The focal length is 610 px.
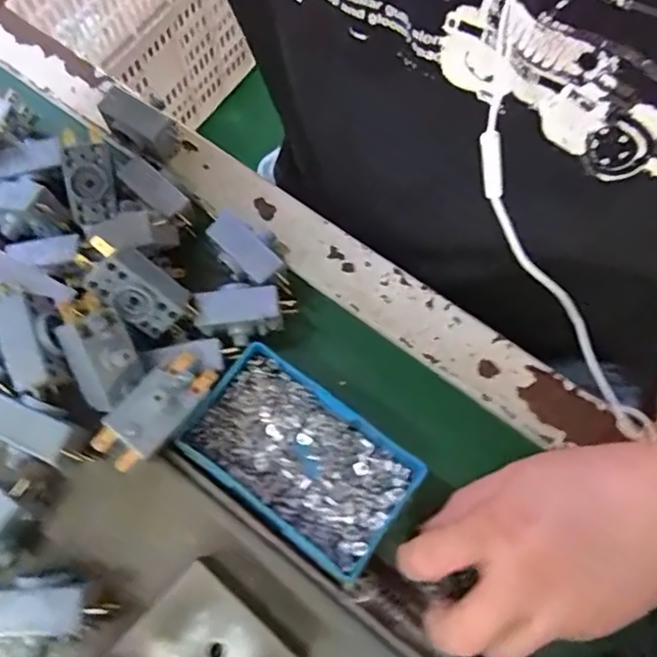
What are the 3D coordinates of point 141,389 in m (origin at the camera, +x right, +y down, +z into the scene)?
(-0.094, 0.030, 0.299)

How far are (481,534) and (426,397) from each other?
0.09m

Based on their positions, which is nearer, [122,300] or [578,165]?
[578,165]

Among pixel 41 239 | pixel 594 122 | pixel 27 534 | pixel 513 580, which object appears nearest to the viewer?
pixel 594 122

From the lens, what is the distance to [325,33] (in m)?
0.29

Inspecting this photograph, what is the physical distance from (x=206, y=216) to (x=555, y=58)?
218 mm

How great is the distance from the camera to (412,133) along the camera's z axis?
30.5 centimetres

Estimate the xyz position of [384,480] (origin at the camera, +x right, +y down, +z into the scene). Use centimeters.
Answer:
(3.0, 8.1, 32.6)

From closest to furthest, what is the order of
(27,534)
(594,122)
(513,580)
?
(594,122), (513,580), (27,534)

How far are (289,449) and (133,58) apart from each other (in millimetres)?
847

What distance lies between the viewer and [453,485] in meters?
0.33

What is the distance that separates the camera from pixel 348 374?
1.166 ft

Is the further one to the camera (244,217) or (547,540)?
(244,217)

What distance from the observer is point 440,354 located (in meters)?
0.35

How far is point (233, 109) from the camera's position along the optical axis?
120.0cm

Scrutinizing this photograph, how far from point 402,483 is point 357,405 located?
51 millimetres

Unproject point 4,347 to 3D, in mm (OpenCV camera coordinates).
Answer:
(-160, 9, 292)

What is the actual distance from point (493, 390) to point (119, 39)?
832 mm

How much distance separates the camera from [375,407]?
0.35m

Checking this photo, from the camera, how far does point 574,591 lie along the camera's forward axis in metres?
0.27

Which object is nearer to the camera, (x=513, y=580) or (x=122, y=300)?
(x=513, y=580)

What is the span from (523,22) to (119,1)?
0.82 metres

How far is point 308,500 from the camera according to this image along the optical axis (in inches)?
12.67
